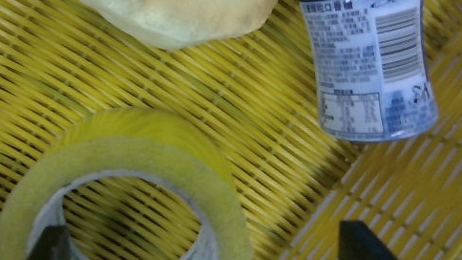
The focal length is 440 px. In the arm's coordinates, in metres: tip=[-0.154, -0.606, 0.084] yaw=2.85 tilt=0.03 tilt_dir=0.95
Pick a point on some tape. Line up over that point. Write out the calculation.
Tape: at (154, 146)
Where the gripper would land: (197, 206)
Offset right in the image ≈ -0.018 m
Offset up in the image ≈ 0.026 m
Image right, in the arm's axes = (cos(yaw), sin(yaw)) = (cos(2.85), sin(2.85)) = (-0.958, 0.287)
Image up, in the arm's axes = (-sin(yaw), cos(yaw)) = (-0.287, -0.958)
Move = offset right × image right + offset up × image up = -0.018 × (-0.958, 0.287) + 0.026 × (-0.287, -0.958) = (0.010, -0.030) m
New position = tip + move = (-0.154, -0.606) + (0.010, -0.030) = (-0.144, -0.636) m
Length of the move = √(0.010² + (-0.030)²) = 0.032 m
Lined up to begin with (within 0.02 m)? 0.032 ≥ 0.02, so no
